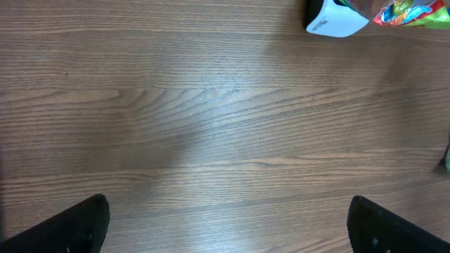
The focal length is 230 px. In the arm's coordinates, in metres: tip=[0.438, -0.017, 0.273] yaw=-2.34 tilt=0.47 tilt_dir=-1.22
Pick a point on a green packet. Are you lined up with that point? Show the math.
Green packet: pixel (422, 13)
Spot straight below the gripper: (187, 141)
Offset right in the image ≈ 0.251 m
Offset up in the image ≈ 0.158 m
Image right, in the arm's axes = (cos(yaw), sin(yaw)) = (cos(-2.34), sin(-2.34)) = (-0.696, -0.718)
Image up, in the arm's axes = (-sin(yaw), cos(yaw)) = (0.718, -0.696)
Move = offset right × image right + offset up × image up = 0.251 × (-0.696, -0.718) + 0.158 × (0.718, -0.696) = (-0.061, -0.290) m
Goal = tip + move = (0.438, -0.017) + (-0.061, -0.290) = (0.377, -0.307) m
Length of the move = √((-0.061)² + (-0.290)²) = 0.296 m
Lined up (within 0.02 m)? 0.296 ≥ 0.02, so no
